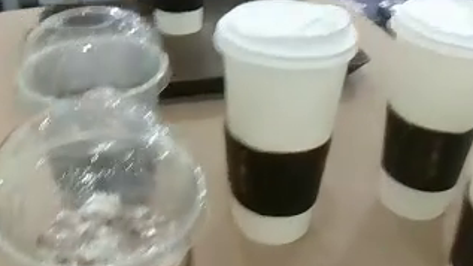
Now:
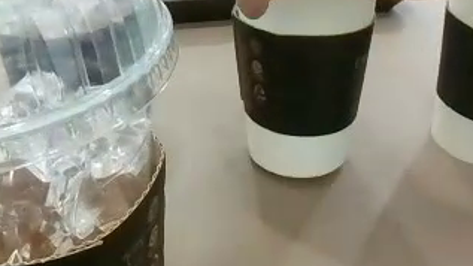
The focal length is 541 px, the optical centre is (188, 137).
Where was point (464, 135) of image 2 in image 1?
[404, 198]
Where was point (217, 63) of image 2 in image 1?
[203, 136]
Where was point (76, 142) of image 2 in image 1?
[164, 264]
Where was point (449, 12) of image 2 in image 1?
[390, 106]
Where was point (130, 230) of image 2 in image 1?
out of view
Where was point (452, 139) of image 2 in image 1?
[396, 200]
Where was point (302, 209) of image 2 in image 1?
[278, 264]
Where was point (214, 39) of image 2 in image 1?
[198, 114]
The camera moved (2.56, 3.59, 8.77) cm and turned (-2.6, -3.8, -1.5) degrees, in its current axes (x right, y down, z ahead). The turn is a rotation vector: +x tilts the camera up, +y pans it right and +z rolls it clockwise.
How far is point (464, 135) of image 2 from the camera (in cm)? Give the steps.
Match in image 1: (404, 198)
Lens distortion: too large to triangulate
Estimated depth ~ 30.7 cm
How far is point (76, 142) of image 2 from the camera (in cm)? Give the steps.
Match in image 1: (164, 264)
Lens distortion: small
Corrected for the turn = (164, 264) rotated by (2.6, 3.8, 1.5) degrees = (197, 238)
Disparity in x = 197 - 76 = 121 px
Pixels from centre = 197 - 188 = 9 px
Depth = (focal length * move right - pixels from centre * move ahead) / disparity = (541 * 2.56 - 9 * 8.77) / 121 = (1384.96 - 78.93) / 121 = 1306.03 / 121 = 10.8 cm
